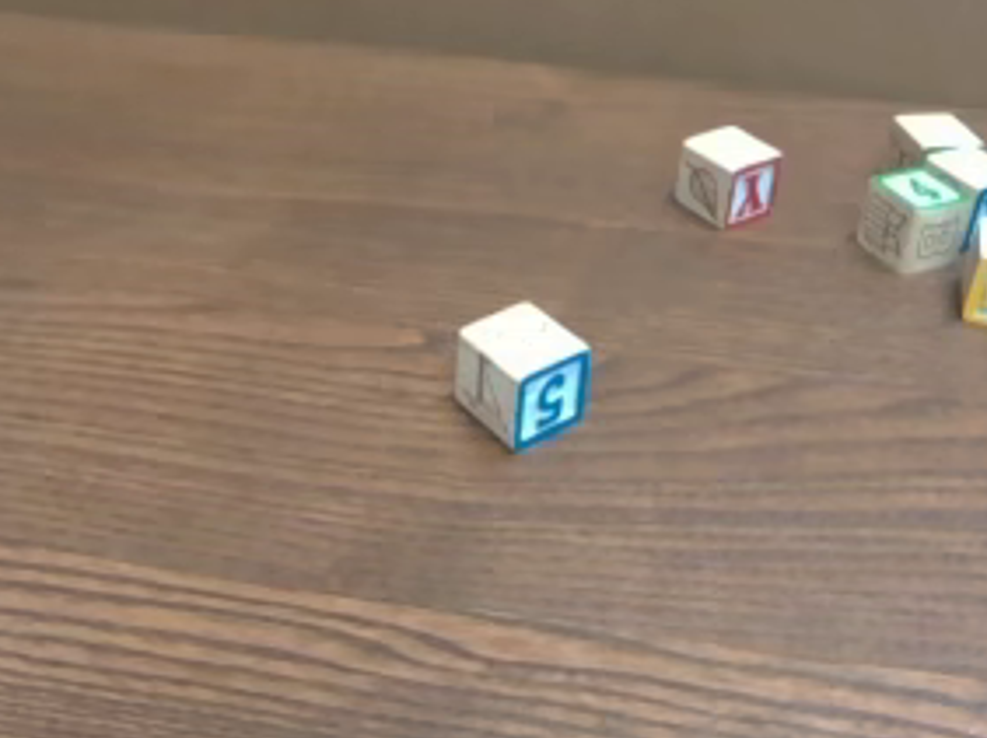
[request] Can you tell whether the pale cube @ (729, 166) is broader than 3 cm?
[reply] Yes.
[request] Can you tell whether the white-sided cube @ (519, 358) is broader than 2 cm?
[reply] Yes.
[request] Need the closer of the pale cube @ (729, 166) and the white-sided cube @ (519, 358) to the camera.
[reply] white-sided cube
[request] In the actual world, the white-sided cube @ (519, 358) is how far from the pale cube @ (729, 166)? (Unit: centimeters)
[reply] 16.1
